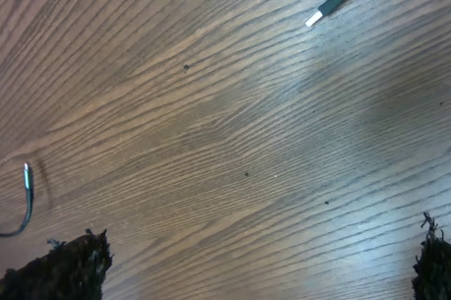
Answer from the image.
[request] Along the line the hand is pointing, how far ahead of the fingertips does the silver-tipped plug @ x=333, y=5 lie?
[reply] Looking down the gripper's axis, the fingertips are behind the silver-tipped plug @ x=333, y=5 by 17.1 centimetres.
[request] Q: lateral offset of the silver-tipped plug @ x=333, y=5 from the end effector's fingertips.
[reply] Relative to the jaws, the side-to-side position of the silver-tipped plug @ x=333, y=5 is 4.6 centimetres right.
